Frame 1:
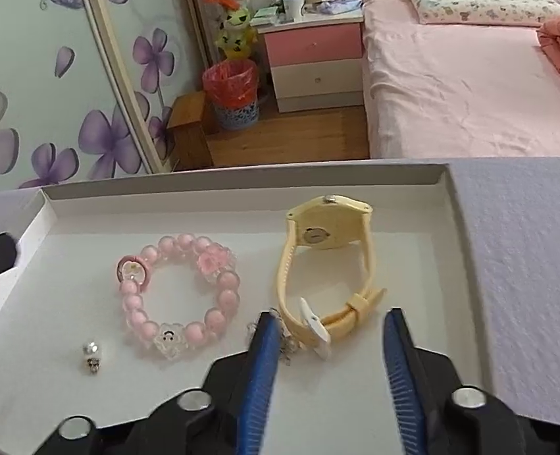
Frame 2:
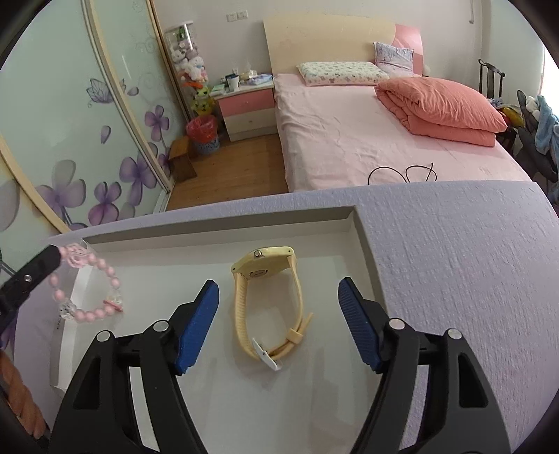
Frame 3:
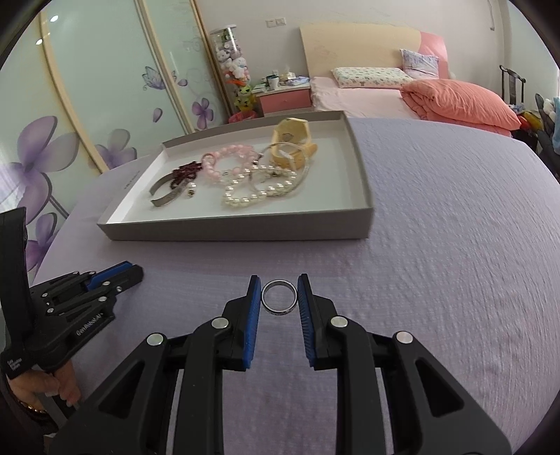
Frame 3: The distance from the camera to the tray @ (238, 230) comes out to 17.6 cm.
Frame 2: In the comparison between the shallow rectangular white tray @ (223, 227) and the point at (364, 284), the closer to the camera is the point at (364, 284).
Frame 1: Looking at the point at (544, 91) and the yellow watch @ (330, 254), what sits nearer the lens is the yellow watch @ (330, 254).
